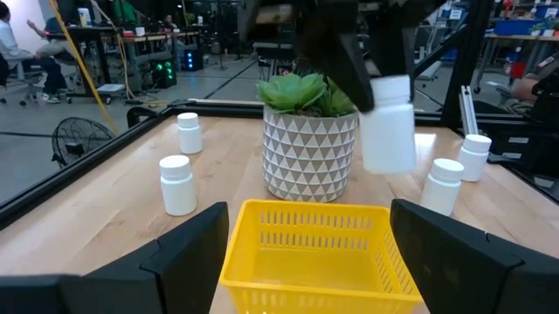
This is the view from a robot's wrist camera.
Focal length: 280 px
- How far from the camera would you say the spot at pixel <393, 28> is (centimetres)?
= 21.8
